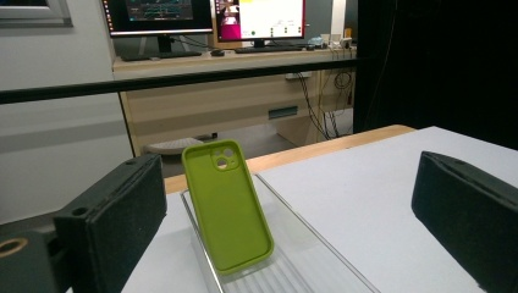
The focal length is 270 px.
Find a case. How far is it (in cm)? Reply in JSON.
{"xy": [229, 203], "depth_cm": 31.7}
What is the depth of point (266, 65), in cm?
152.4
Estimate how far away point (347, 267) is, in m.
0.20
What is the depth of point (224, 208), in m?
0.31
